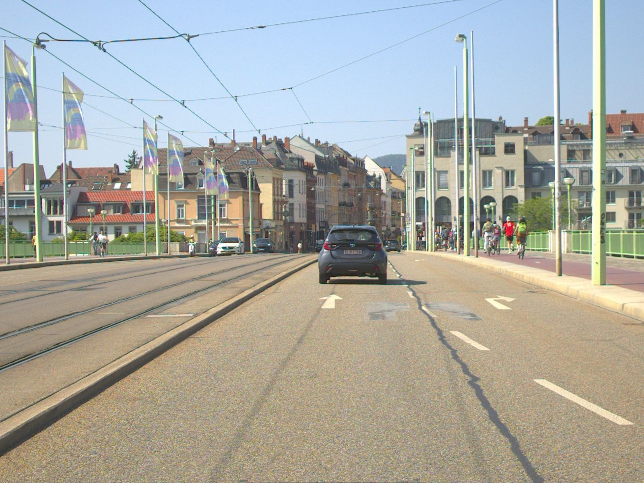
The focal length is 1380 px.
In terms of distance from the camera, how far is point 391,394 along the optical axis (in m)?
12.2

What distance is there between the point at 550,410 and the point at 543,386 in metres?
1.73

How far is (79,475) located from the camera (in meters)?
8.35

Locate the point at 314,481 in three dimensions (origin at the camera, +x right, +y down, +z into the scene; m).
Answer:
(-0.04, 1.42, 8.21)

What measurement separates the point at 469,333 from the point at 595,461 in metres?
10.2

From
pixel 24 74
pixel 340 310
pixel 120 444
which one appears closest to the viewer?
pixel 120 444

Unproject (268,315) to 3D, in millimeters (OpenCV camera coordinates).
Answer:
(-867, 1189, 22329)

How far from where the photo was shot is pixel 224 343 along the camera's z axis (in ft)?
56.6

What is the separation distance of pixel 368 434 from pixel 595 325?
1108cm

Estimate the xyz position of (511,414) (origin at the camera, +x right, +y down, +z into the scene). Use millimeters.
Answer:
(1519, 1380, 11041)

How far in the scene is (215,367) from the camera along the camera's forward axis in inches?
567

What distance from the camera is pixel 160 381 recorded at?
517 inches

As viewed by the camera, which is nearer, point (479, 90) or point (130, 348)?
point (130, 348)

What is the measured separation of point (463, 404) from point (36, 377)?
4102 millimetres

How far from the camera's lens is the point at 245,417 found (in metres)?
10.8

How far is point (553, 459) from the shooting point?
29.2ft

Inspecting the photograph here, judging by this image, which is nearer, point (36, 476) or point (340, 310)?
point (36, 476)

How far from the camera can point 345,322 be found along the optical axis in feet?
69.0

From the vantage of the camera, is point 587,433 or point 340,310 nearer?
point 587,433

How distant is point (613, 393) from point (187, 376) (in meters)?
4.12

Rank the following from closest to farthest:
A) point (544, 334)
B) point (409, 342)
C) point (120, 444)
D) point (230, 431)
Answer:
point (120, 444)
point (230, 431)
point (409, 342)
point (544, 334)

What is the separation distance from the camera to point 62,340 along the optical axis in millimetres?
17005

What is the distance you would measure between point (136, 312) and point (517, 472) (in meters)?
14.6
